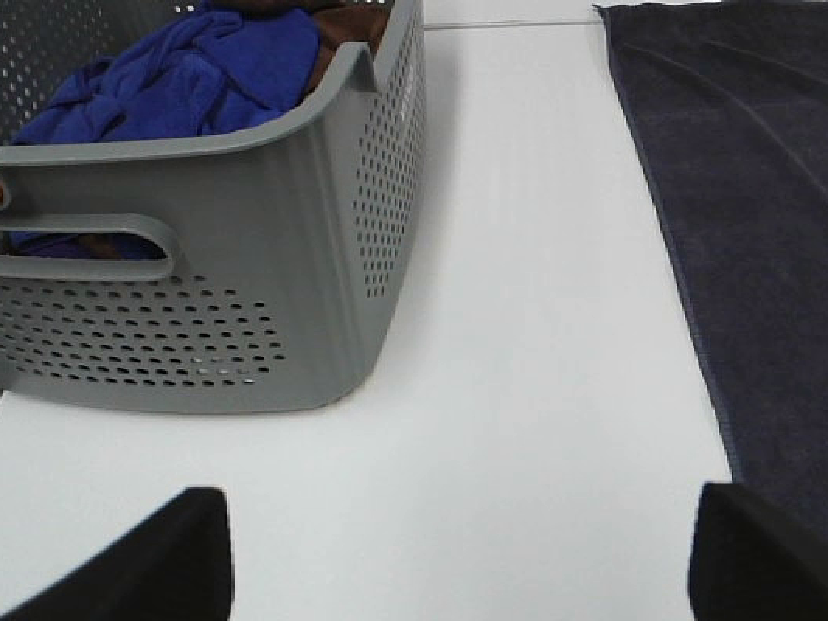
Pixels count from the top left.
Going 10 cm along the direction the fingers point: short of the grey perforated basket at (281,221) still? yes
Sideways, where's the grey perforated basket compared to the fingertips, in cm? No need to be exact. Lining my fingers up with the grey perforated basket takes a sideways move of 7 cm to the left.
